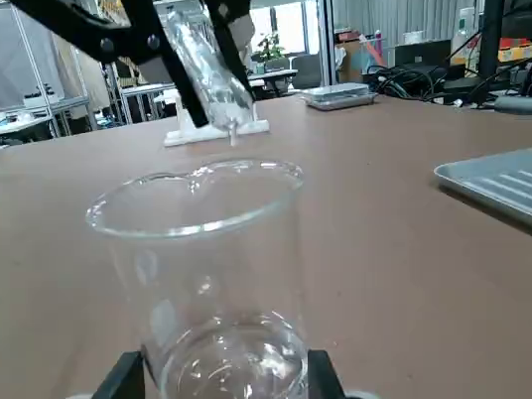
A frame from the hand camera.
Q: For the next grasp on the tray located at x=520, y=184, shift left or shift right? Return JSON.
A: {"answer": "right"}
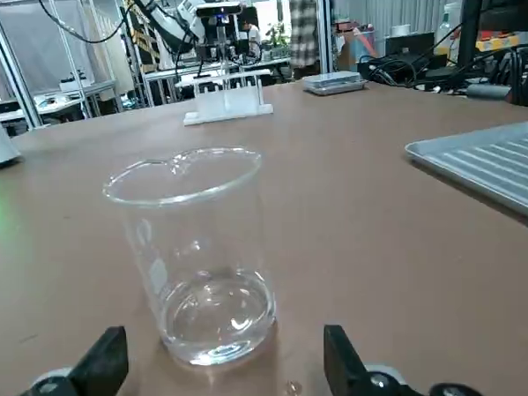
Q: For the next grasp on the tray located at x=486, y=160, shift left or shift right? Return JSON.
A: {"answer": "right"}
